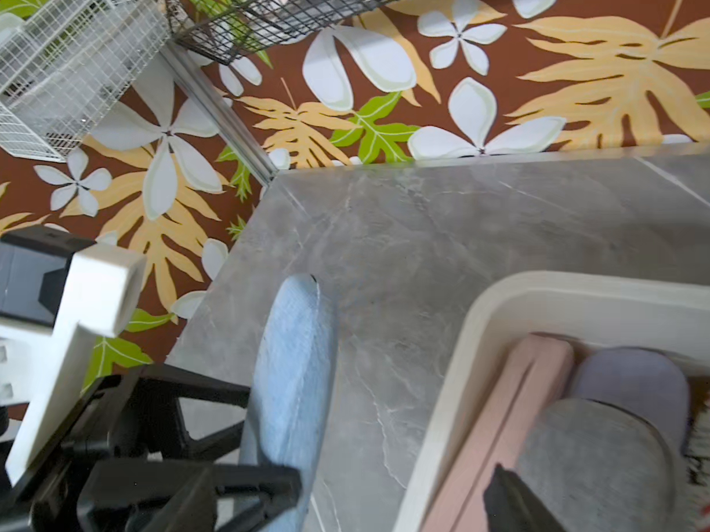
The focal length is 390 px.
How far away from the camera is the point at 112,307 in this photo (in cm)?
14.7

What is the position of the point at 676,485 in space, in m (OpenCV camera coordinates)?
(0.126, 0.081, 0.157)

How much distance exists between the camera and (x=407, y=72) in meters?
0.54

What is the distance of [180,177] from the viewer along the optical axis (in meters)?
0.72

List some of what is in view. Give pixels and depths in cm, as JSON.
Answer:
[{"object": "storage box", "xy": [630, 296], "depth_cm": 21.6}]

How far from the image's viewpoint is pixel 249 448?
0.18m

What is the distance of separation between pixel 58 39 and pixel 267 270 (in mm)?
416

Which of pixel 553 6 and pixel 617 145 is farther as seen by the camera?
pixel 617 145

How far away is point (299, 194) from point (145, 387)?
57.4cm

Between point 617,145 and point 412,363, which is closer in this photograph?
point 412,363

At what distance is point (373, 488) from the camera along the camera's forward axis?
15.53 inches

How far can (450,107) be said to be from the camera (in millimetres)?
558

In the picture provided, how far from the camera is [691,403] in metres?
0.22

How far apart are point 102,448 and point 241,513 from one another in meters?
0.06

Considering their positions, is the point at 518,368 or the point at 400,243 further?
the point at 400,243

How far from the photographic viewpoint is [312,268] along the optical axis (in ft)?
2.02

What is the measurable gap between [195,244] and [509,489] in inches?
30.20

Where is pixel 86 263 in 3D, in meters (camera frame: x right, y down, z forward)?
(-0.101, -0.001, 0.142)
